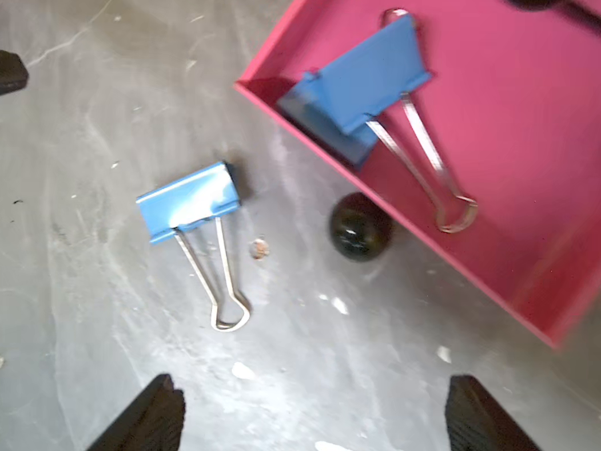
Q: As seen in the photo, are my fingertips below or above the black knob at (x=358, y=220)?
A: below
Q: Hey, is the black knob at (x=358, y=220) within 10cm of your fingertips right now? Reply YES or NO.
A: YES
